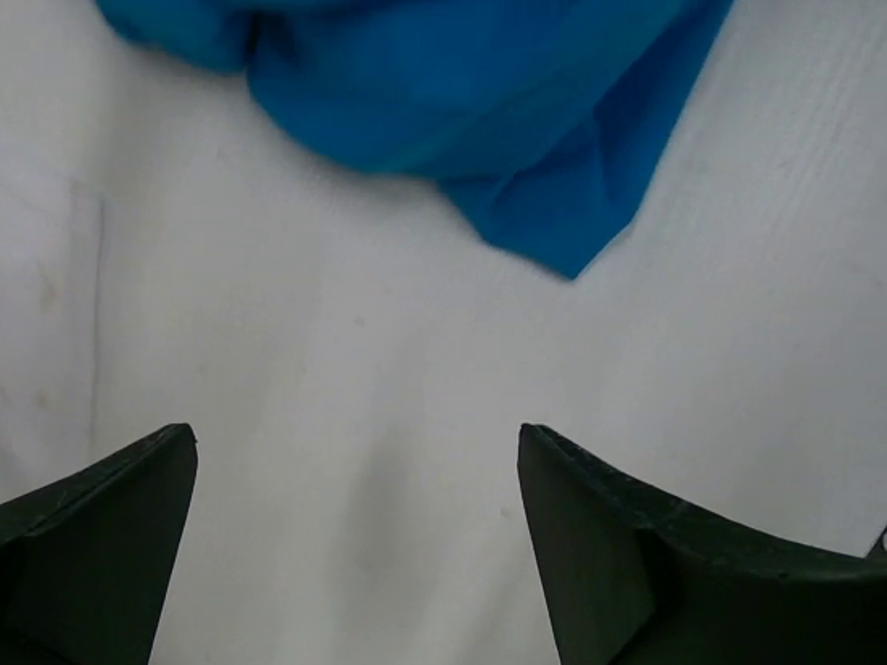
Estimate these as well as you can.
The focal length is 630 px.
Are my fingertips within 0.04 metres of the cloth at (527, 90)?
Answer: No.
